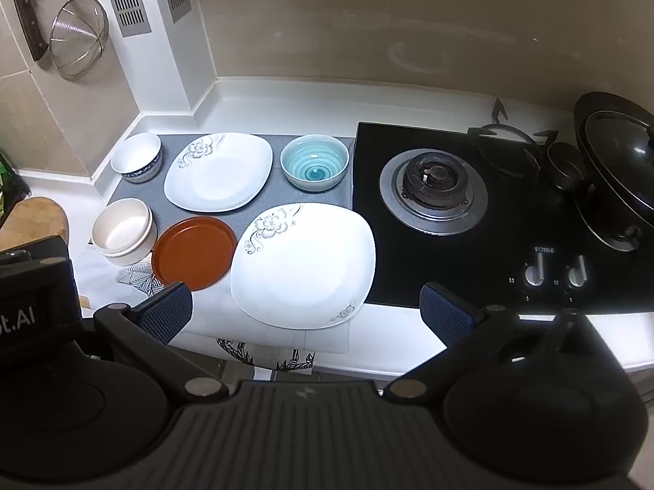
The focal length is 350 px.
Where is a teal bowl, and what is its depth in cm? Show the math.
Location: (314, 162)
Endpoints: (281, 163), (348, 163)
Span in the image = 348 - 281 = 67 px
Physical span ~ 12.1 cm
Depth = focal length * physical span / span in the image = 350 * 12.1 / 67 = 63.2 cm
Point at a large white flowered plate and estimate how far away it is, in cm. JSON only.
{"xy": [301, 265], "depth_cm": 52.9}
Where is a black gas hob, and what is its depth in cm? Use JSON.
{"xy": [459, 193], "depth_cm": 56.5}
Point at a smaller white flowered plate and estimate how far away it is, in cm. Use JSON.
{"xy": [218, 171], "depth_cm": 66.2}
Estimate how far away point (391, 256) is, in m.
0.534
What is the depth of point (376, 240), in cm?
55.5
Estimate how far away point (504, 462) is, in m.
0.034
